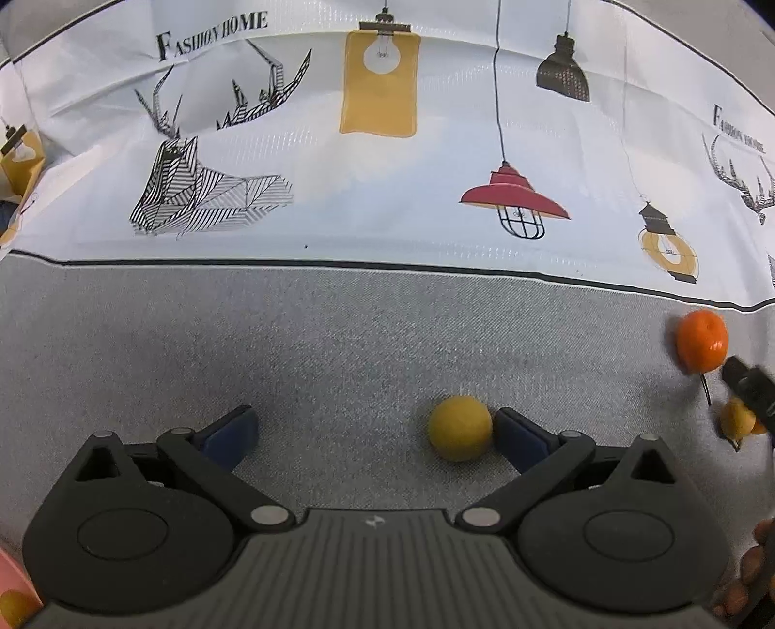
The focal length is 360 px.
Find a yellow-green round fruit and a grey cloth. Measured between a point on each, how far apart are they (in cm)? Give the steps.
Yellow-green round fruit: at (461, 422), depth ≈ 13.6 cm
Grey cloth: at (343, 361), depth ≈ 16.6 cm
Offset across the image ≈ 5.3 cm
Depth offset = 16.6 − 13.6 = 3.0 cm
Straight-line distance = √(offset across the image² + depth offset²) = √(5.3² + 3.0²) = 6.1 cm
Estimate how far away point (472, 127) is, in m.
0.253
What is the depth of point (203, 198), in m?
0.220
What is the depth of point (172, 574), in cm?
3.9
